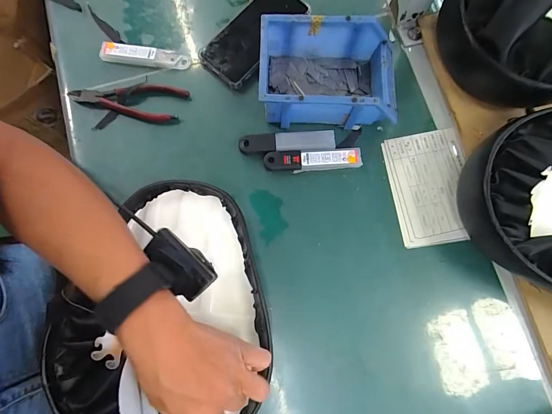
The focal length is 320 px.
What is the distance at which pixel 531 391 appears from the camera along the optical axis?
386 mm

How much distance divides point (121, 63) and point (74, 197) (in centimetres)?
29.8

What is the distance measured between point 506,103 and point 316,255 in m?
0.324

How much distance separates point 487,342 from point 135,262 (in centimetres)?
41.8

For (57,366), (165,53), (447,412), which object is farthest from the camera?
(165,53)

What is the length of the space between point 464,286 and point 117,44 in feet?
1.900

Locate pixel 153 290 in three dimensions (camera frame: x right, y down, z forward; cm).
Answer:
(-10.0, 6.8, 26.2)

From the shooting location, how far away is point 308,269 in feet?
1.367

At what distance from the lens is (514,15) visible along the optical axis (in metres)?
0.385

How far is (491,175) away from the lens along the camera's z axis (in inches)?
14.52

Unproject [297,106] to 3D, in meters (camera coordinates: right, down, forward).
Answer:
(0.027, -0.125, 0.401)

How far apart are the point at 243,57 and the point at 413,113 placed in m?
0.259

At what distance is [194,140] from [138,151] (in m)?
0.079

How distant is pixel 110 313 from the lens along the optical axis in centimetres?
25.2

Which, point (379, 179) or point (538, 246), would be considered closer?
point (538, 246)

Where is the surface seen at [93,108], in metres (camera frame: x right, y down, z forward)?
(-0.260, -0.140, 0.455)

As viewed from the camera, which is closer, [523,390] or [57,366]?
[57,366]

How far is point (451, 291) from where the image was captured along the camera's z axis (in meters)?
0.410

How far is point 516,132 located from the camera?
15.18 inches

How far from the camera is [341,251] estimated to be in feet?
1.376

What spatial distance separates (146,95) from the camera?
0.461 m

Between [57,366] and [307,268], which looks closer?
[57,366]

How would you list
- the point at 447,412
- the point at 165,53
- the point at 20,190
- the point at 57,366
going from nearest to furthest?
the point at 20,190
the point at 57,366
the point at 447,412
the point at 165,53
